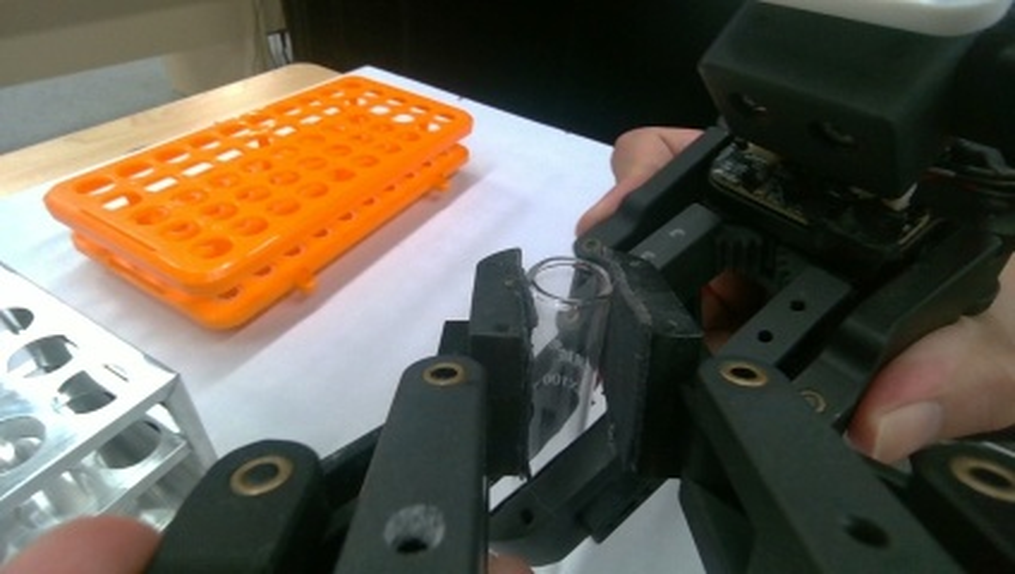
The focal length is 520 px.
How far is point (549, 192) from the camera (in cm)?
41.2
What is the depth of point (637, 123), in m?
1.051
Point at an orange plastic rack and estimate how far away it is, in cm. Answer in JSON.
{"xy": [221, 216], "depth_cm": 27.5}
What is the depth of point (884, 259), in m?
0.103
